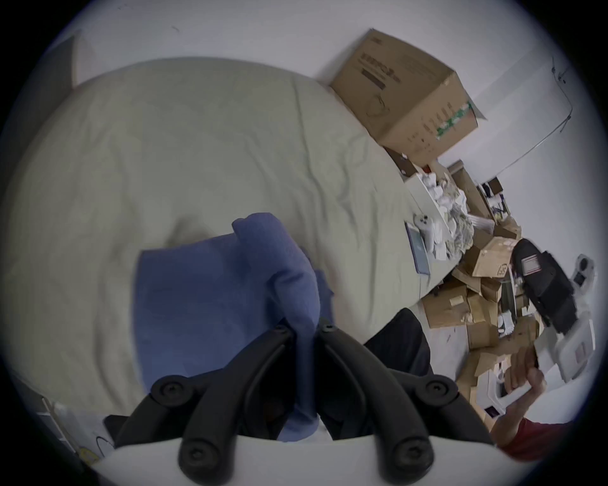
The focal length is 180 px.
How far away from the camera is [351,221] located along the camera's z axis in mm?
361

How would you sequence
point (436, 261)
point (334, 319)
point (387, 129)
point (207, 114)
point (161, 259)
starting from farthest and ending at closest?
point (387, 129), point (436, 261), point (207, 114), point (334, 319), point (161, 259)

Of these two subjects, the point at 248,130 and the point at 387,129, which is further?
the point at 387,129

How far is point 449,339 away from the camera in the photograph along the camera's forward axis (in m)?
1.20

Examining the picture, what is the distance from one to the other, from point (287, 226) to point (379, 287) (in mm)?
216

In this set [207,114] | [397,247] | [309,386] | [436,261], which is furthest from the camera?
[436,261]

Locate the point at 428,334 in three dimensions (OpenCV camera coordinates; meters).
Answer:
(0.965, 0.704, 1.060)

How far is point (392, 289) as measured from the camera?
34.9 centimetres

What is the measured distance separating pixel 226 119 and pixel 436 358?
1926 mm

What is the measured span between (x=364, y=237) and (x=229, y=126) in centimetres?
37.6

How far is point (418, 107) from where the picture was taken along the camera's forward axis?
0.47m

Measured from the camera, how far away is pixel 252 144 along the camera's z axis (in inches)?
12.67

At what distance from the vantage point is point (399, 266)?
390 mm

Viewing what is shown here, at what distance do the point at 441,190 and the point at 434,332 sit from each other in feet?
3.84

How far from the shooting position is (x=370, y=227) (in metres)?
0.39

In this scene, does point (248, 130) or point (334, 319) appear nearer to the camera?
point (334, 319)

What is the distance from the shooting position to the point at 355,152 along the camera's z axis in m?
0.51

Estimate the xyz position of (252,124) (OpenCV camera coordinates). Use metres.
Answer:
(-0.119, -0.275, 0.346)

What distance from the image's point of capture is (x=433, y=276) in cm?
46.6

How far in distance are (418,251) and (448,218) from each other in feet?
1.25

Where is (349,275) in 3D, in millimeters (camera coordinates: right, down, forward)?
(78, 56, 305)

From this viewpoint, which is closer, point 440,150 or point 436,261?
point 436,261

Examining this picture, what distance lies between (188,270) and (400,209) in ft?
1.83
